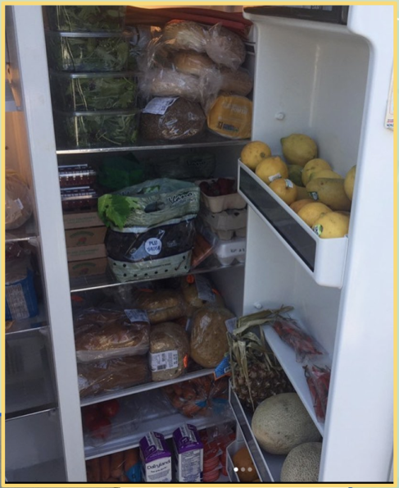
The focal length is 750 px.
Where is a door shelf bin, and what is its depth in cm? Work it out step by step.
Location: (294, 230)
Opposite edges: (238, 160), (342, 285)
Apparent size = √((342 - 238)² + (285 - 160)²) = 163 px
Actual size ≈ 30.0 cm
Depth = focal length × actual size / apparent size = 750 × 30.0 / 163 = 138.0 cm
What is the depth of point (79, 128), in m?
1.673
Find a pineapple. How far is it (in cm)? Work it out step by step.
Location: (256, 361)
Opposite edges: (251, 314), (254, 410)
Apparent size = √((254 - 251)² + (410 - 314)²) = 96 px
Actual size ≈ 22.8 cm
Depth = focal length × actual size / apparent size = 750 × 22.8 / 96 = 178.1 cm
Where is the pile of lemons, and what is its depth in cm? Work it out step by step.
Location: (305, 183)
Opposite edges: (251, 141), (349, 221)
Apparent size = √((349 - 251)² + (221 - 141)²) = 127 px
Actual size ≈ 25.0 cm
Depth = focal length × actual size / apparent size = 750 × 25.0 / 127 = 147.6 cm
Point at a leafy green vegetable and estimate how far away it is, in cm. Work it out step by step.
Location: (92, 91)
Opposite edges: (52, 91), (136, 92)
Apparent size = √((136 - 52)² + (92 - 91)²) = 84 px
Actual size ≈ 18.8 cm
Depth = focal length × actual size / apparent size = 750 × 18.8 / 84 = 167.9 cm
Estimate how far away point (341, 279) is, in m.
1.320
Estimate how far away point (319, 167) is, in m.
1.558
